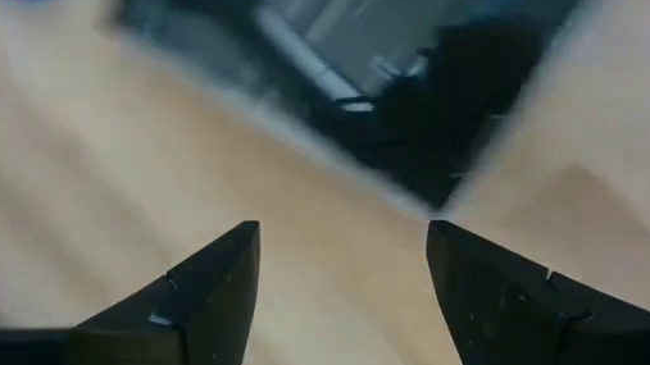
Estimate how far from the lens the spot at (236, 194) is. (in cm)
17.3 centimetres
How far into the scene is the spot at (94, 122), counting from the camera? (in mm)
186 millimetres
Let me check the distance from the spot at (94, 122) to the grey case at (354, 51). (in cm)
12.4 centimetres
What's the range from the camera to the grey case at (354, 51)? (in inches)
5.6 inches
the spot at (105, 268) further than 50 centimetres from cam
no
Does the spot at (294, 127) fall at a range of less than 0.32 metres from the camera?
yes
